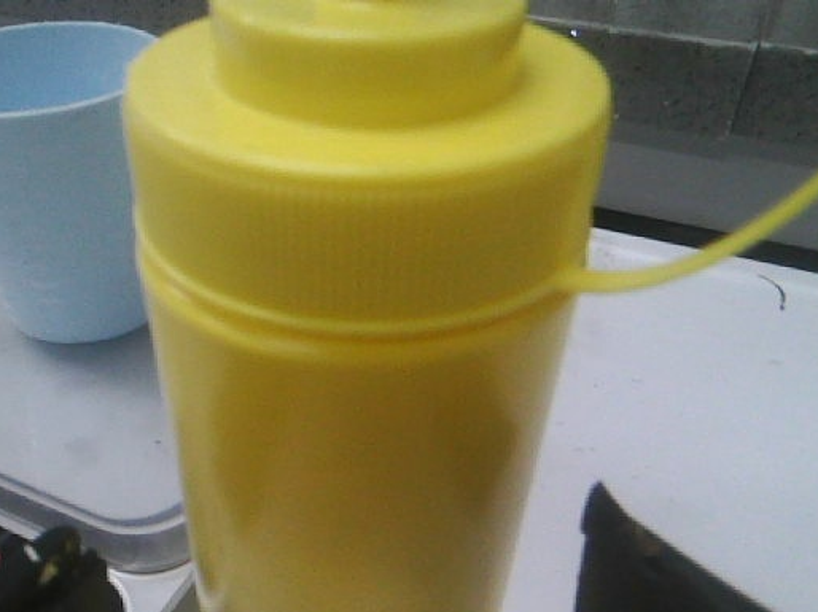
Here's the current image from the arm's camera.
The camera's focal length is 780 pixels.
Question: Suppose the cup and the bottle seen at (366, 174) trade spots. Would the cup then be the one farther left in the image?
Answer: No.

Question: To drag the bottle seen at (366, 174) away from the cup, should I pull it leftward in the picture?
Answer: No.

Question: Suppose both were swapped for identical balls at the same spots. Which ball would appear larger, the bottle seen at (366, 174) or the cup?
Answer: The bottle.

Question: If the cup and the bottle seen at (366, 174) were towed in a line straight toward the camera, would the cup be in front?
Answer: No.

